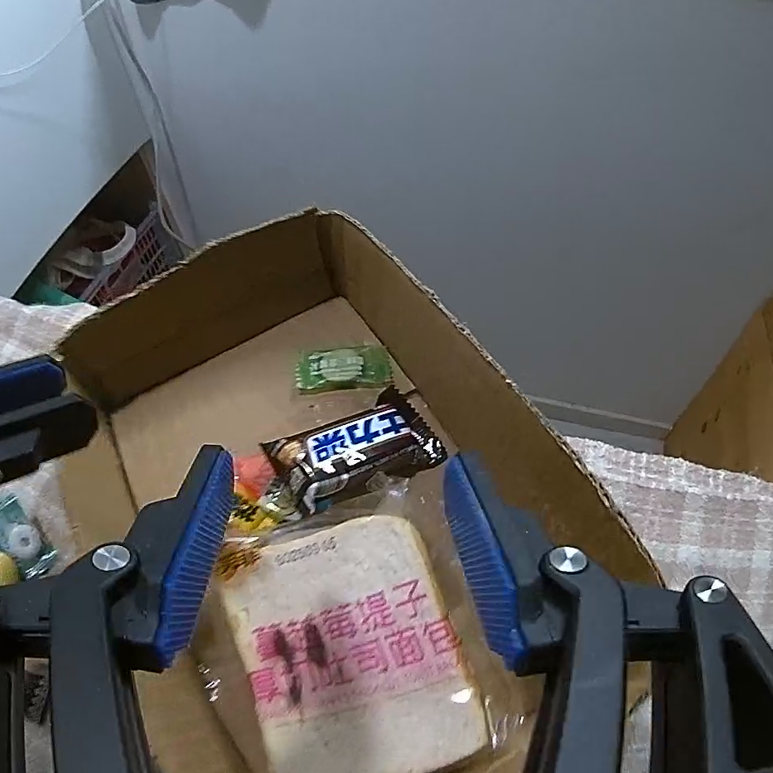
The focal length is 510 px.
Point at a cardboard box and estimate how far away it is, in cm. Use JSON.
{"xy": [506, 388], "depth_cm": 18.3}
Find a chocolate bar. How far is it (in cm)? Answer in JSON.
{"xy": [355, 453], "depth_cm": 20.5}
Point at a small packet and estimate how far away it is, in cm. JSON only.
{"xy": [340, 369], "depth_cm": 25.8}
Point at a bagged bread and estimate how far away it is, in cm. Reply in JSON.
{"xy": [364, 644], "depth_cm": 14.9}
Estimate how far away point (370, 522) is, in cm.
17.5
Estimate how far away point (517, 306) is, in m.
0.75
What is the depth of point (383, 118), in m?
0.58
